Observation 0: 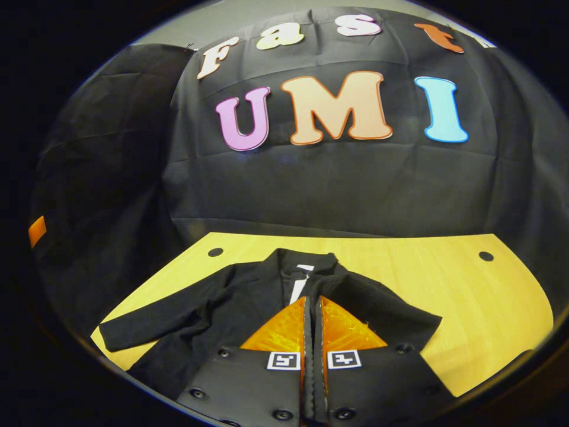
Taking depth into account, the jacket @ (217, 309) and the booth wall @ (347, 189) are 22.9 in apart.
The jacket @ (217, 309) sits 13.3 in from the camera.
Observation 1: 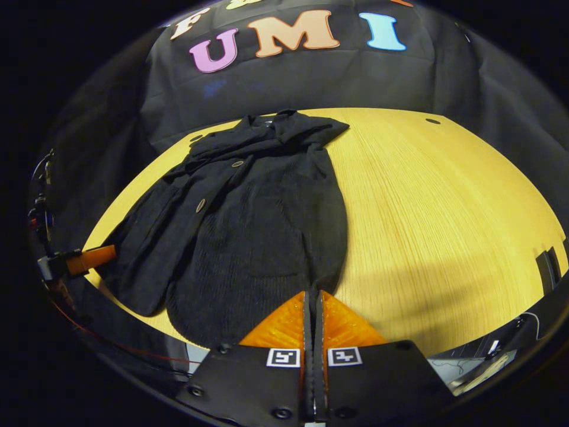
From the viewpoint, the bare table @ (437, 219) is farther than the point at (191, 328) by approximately 1.6 in.
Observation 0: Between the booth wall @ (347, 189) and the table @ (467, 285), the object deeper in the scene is the booth wall.
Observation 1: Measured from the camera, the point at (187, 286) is 6.7 in away.
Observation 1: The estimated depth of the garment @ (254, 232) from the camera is 8.0 in.
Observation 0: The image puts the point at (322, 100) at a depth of 22.6 in.
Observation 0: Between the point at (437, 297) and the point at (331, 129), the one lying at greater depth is the point at (331, 129).
